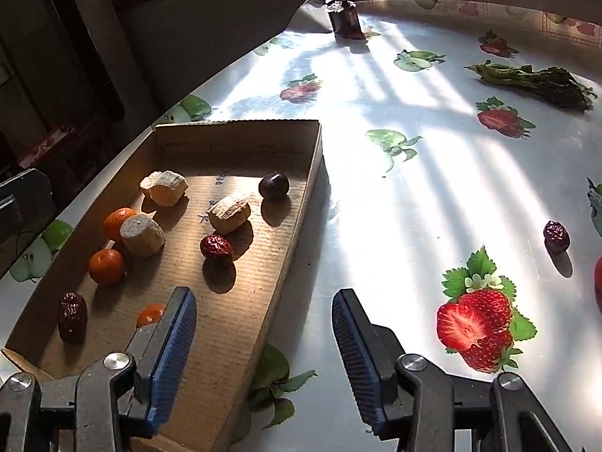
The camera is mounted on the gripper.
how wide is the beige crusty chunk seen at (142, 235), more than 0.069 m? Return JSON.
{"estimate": false}

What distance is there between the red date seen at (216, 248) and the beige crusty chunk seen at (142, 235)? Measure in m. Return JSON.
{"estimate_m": 0.069}

